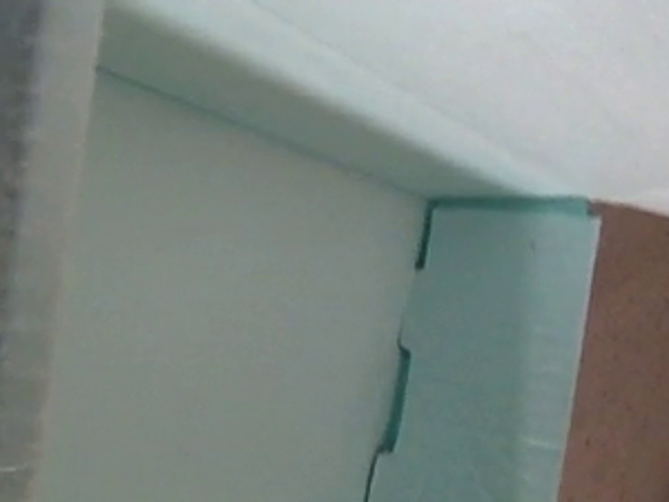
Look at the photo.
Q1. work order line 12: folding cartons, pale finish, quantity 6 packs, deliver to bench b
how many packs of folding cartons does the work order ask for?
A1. it asks for 6 packs.

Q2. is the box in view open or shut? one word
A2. open

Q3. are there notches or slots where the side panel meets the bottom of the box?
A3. yes, there are notches along that edge.

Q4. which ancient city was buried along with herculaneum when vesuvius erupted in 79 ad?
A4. pompeii

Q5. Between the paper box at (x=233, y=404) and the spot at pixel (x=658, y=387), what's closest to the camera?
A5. paper box at (x=233, y=404)

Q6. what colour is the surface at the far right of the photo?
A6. reddish brown

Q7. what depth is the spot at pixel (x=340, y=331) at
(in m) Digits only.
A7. 0.193

